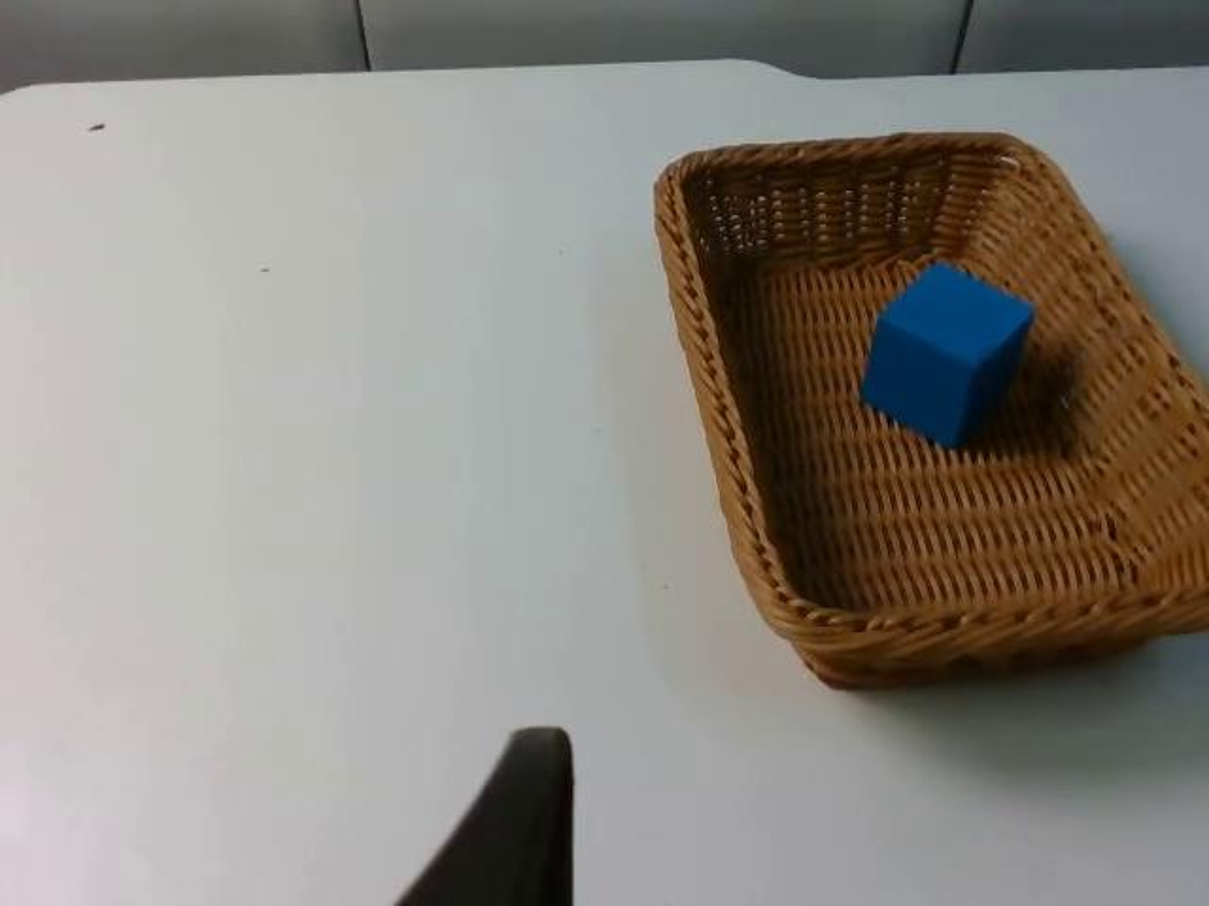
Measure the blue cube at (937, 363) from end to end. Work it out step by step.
Physical size ≈ 6.9 cm
Edges: (909, 425), (977, 280)
Size in the image = √((977 - 909)² + (425 - 280)²) = 160 px
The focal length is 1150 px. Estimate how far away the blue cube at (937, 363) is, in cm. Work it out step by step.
Depth = focal length · physical size / size in the image = 1150 · 6.9 / 160 = 49.6 cm
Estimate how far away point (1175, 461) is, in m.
0.462
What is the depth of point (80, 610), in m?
0.480
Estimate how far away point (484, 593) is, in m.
0.483
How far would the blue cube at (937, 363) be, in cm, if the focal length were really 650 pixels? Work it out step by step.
Depth = focal length · physical size / size in the image = 650 · 6.9 / 160 = 28.0 cm
